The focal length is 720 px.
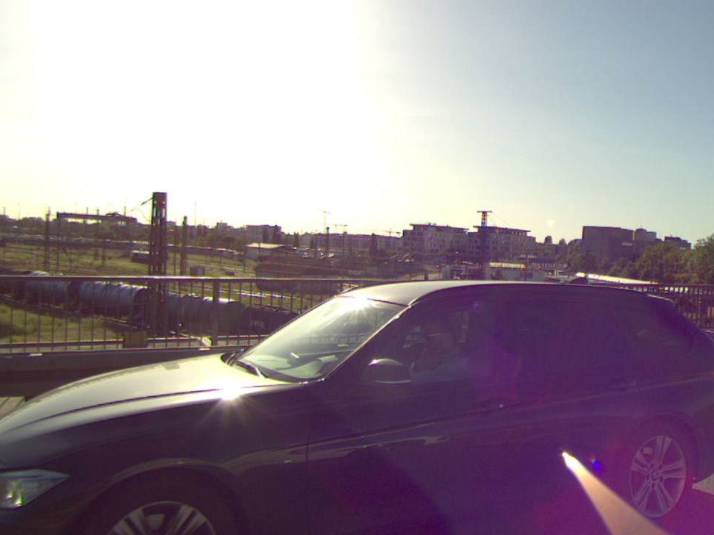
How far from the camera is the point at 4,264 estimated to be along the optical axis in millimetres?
8584

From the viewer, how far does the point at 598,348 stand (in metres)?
4.27

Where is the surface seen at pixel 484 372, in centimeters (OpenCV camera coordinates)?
(68, 53, 373)

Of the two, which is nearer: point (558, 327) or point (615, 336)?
point (615, 336)

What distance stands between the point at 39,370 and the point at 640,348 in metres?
4.53

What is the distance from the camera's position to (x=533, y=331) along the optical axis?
14.2ft

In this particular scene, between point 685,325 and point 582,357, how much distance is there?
31.3 inches

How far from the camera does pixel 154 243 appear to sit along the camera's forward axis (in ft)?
86.4

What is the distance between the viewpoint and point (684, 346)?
173 inches

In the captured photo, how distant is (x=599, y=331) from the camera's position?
435cm

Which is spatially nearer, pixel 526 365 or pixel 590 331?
pixel 526 365

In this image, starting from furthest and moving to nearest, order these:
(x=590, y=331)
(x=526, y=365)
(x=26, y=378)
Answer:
(x=26, y=378)
(x=590, y=331)
(x=526, y=365)

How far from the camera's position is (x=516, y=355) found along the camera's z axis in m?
3.78

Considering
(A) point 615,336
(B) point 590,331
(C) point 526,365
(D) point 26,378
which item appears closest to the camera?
(C) point 526,365

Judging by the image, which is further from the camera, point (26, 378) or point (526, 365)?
point (26, 378)

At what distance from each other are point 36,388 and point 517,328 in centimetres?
422

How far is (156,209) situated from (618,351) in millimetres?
23744

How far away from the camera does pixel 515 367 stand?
148 inches

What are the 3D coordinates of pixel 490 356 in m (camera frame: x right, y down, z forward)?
(0.73, 0.47, 3.86)

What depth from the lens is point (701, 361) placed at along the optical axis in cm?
437

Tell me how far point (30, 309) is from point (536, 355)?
8579 cm

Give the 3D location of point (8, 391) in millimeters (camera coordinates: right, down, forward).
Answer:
(-3127, 1088, 7112)

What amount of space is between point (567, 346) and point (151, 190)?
23474 millimetres
